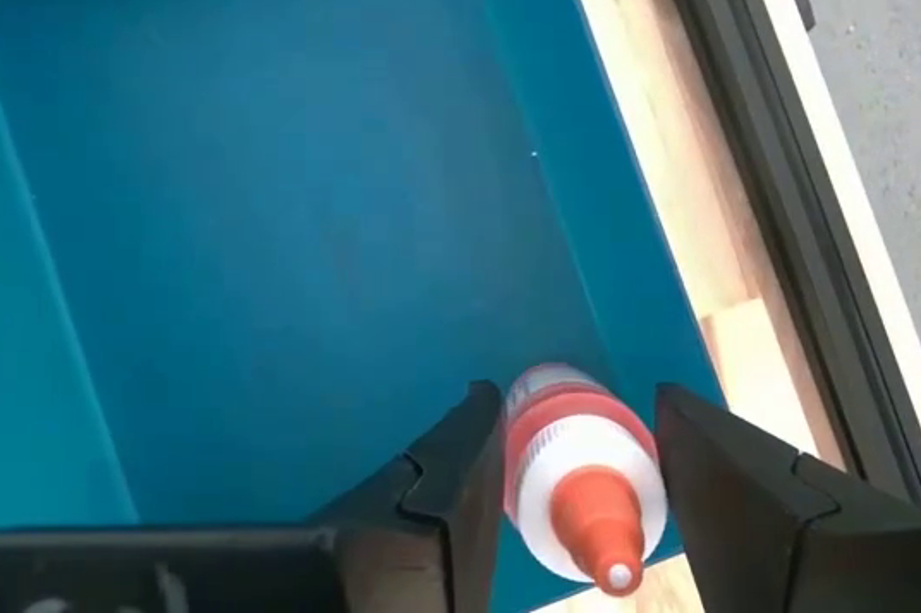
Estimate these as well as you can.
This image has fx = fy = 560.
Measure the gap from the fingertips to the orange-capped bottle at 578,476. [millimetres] 21 millimetres
